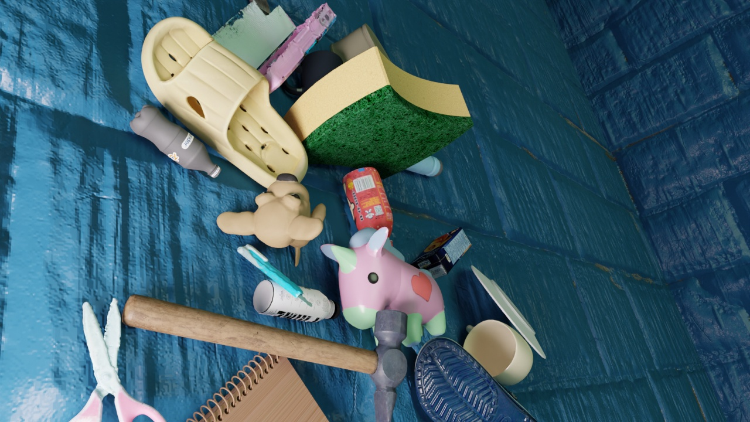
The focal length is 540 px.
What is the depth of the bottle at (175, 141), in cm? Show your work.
Opposite edges: (135, 114), (219, 174)
Physical span ~ 11.9 cm
Span in pixels = sqrt((219 - 135)**2 + (174 - 114)**2) = 103 px
Depth = focal length * physical span / span in pixels = 540 * 11.9 / 103 = 62.4 cm
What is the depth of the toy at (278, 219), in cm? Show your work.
Opposite edges: (223, 212), (297, 265)
Physical span ~ 11.4 cm
Span in pixels = sqrt((297 - 223)**2 + (265 - 212)**2) = 91 px
Depth = focal length * physical span / span in pixels = 540 * 11.4 / 91 = 67.6 cm
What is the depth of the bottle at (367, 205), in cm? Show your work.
Opposite edges: (364, 167), (388, 236)
Physical span ~ 11.3 cm
Span in pixels = sqrt((388 - 364)**2 + (236 - 167)**2) = 73 px
Depth = focal length * physical span / span in pixels = 540 * 11.3 / 73 = 83.6 cm
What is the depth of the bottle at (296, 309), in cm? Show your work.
Opposite edges: (253, 294), (339, 310)
Physical span ~ 10.7 cm
Span in pixels = sqrt((339 - 253)**2 + (310 - 294)**2) = 87 px
Depth = focal length * physical span / span in pixels = 540 * 10.7 / 87 = 66.4 cm
